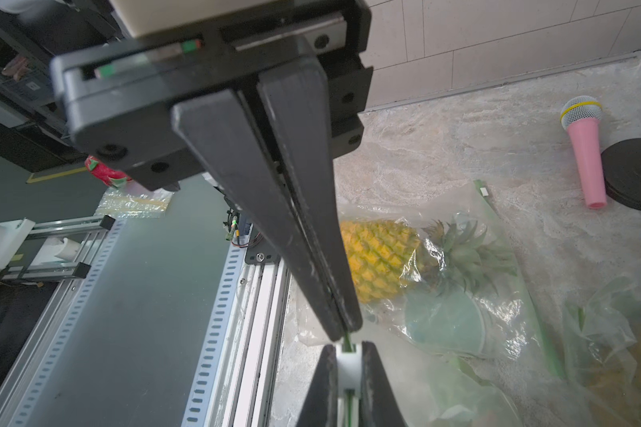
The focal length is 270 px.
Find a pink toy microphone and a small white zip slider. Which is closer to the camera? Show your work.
Pink toy microphone: pixel (584, 151), depth ≈ 40.9 cm
Small white zip slider: pixel (349, 367), depth ≈ 8.2 cm
Depths: 8.2 < 40.9
Answer: small white zip slider
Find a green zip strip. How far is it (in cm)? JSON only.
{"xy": [347, 337], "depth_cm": 9.1}
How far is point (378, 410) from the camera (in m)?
0.064
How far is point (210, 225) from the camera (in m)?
0.601
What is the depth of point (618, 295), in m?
0.263
